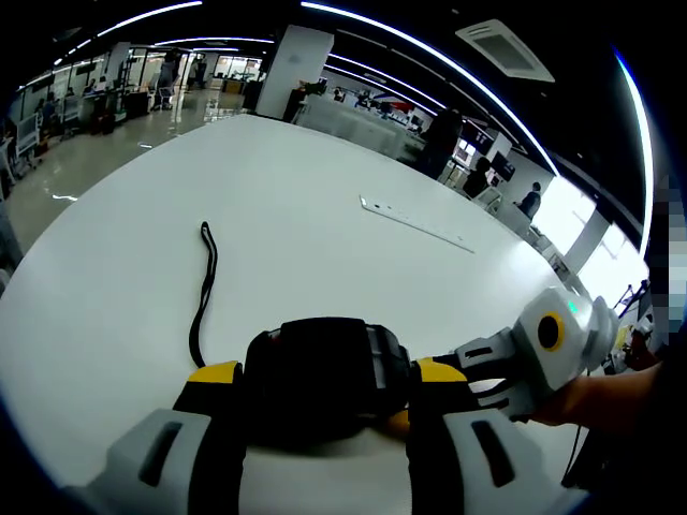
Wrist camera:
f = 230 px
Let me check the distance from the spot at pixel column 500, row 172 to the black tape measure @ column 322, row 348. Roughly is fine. 461 cm
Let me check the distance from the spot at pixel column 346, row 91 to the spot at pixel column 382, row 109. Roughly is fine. 113 cm
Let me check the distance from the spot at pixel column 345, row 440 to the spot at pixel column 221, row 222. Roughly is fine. 24 cm
